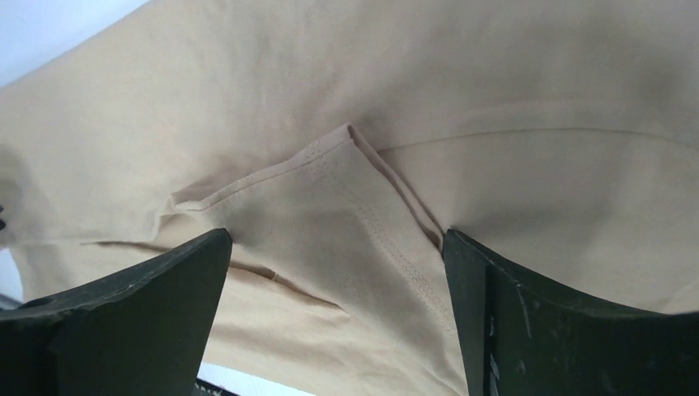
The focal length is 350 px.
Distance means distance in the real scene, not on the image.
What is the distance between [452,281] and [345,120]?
0.078 metres

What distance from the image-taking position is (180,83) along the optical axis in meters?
0.190

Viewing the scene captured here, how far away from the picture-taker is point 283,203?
0.168 m

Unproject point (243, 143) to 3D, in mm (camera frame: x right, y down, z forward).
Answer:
(-54, -28, 186)

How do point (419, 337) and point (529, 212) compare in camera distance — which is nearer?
point (529, 212)

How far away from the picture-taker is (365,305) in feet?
0.564

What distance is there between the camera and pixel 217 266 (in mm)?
136

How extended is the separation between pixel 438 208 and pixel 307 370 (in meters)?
0.149

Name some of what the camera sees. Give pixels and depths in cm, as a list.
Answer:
- folded sleeve hem (363,206): 15.4 cm

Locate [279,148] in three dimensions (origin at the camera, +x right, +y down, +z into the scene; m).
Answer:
(-0.033, -0.024, 0.176)

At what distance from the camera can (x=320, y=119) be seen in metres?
0.159

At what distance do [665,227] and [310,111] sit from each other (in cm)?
14.0

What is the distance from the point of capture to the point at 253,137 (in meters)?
0.181

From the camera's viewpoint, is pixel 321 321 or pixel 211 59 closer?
pixel 211 59

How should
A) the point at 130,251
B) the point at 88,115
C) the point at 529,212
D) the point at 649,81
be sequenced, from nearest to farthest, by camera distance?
the point at 649,81 → the point at 529,212 → the point at 88,115 → the point at 130,251

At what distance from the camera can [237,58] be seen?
168 millimetres

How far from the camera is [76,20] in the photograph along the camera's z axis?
20.8 centimetres

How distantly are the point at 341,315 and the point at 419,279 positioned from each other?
0.058 m
